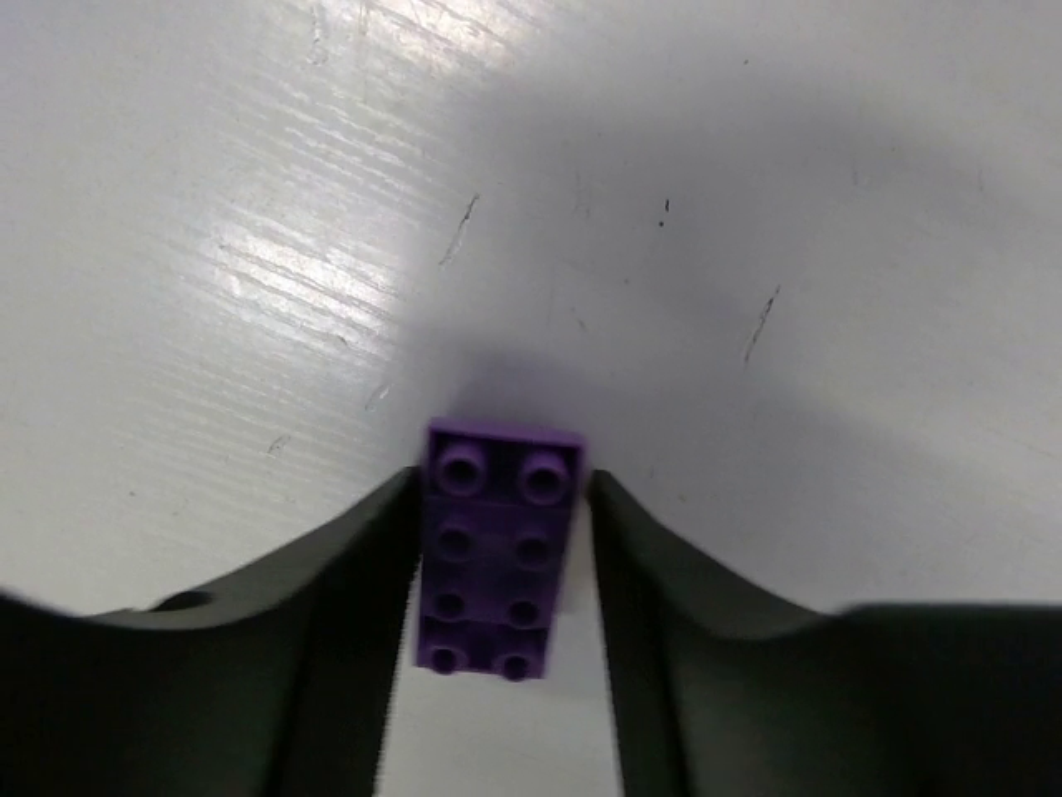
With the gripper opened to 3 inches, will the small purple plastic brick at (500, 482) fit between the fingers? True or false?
True

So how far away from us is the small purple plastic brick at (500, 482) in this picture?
5.1 inches

